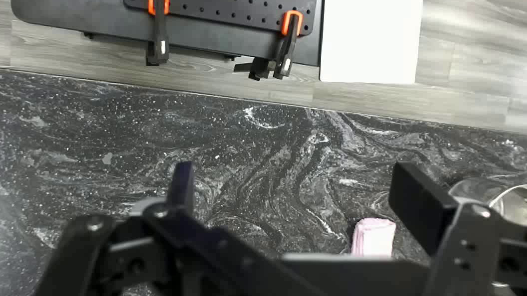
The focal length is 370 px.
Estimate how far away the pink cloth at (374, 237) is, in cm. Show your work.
Real size ≈ 7.1 cm
Endpoints: (353, 235), (393, 240)
Apparent size = √((393 - 353)² + (240 - 235)²) = 40 px
Distance = focal length × real size / apparent size = 370 × 7.1 / 40 = 65.7 cm
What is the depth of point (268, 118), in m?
0.55
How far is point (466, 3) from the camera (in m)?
1.36
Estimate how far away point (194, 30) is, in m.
0.56
